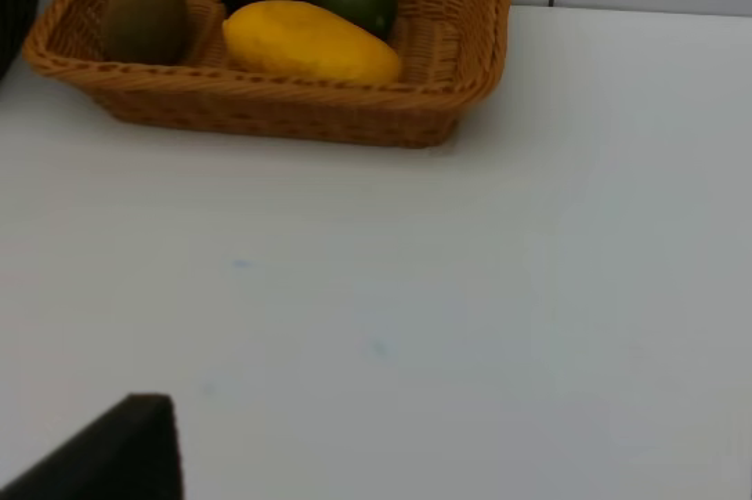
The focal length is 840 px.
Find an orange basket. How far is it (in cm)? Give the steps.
Pixel: (277, 111)
Endpoints: (45, 13), (506, 46)
Size in the image = √((506 − 45)² + (46 − 13)²) = 462 px
Real size ≈ 29.7 cm
Depth = focal length × real size / size in the image = 840 × 29.7 / 462 = 54.0 cm
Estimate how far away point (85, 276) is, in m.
0.479
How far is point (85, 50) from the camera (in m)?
0.564
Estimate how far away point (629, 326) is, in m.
0.470
